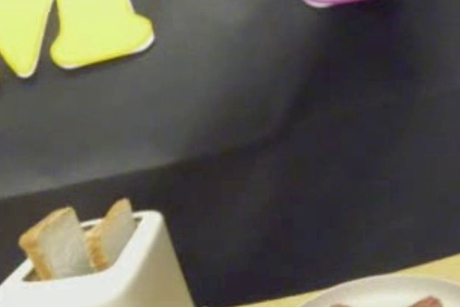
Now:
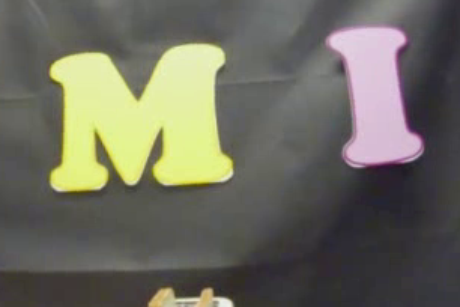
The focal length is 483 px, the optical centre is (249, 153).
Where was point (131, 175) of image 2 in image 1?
[25, 64]
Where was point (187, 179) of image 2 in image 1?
[95, 56]
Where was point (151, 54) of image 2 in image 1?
out of view
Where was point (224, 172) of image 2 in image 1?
[142, 38]
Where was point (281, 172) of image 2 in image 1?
[218, 27]
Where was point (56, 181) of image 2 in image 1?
out of view
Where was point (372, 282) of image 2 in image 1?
[366, 166]
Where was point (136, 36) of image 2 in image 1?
out of view
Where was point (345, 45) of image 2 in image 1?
out of view
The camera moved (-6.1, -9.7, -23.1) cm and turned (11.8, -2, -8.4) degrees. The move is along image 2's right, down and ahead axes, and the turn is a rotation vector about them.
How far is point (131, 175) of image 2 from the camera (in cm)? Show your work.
Same point in image 1: (25, 64)
Lens distortion: too large to triangulate
Estimated depth ≈ 88.7 cm
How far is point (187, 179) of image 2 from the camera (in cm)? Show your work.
Same point in image 1: (95, 56)
Lens distortion: too large to triangulate
Estimated depth ≈ 88.9 cm
